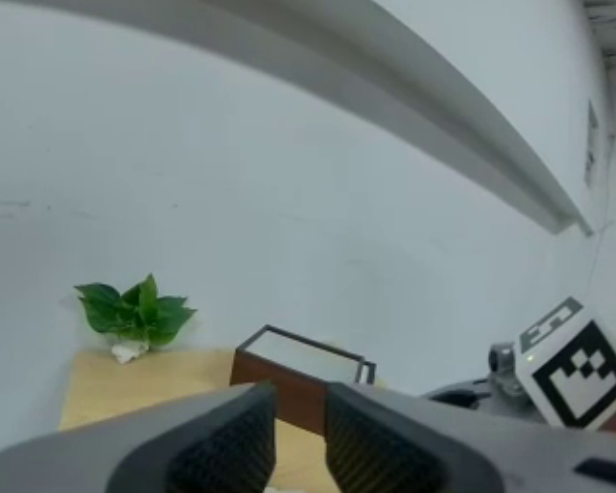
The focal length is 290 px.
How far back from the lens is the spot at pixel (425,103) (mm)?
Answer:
780 mm
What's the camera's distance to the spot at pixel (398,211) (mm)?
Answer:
802 mm
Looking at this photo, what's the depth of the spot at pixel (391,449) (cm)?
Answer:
7.3 cm
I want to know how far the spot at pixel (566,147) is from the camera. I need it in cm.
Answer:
114.9 cm
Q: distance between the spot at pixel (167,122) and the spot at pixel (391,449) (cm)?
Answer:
56.8 cm
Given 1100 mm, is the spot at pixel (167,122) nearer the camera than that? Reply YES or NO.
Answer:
YES
